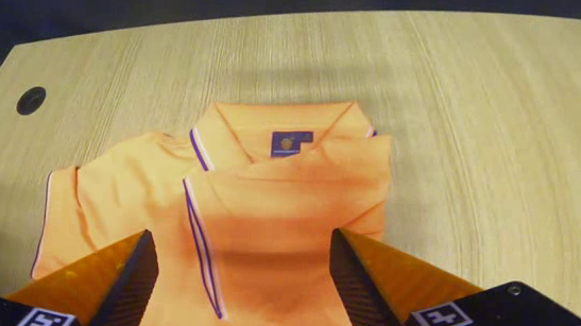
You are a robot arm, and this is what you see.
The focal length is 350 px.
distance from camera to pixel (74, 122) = 37 cm.
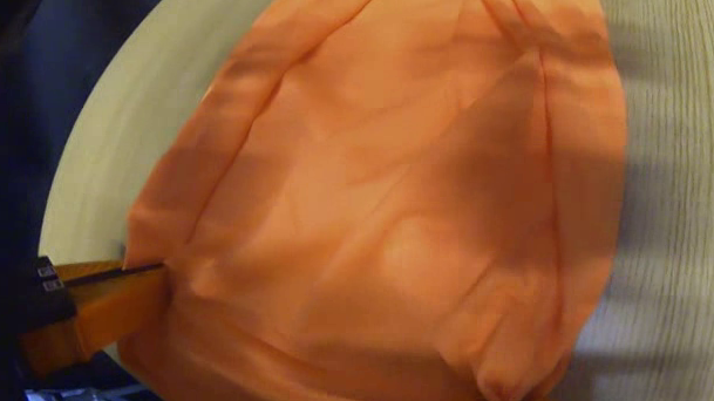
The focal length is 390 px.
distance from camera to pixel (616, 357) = 12 cm.
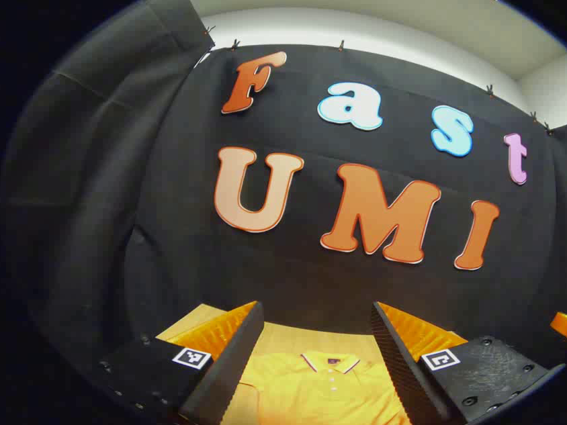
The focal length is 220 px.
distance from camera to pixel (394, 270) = 66 cm.
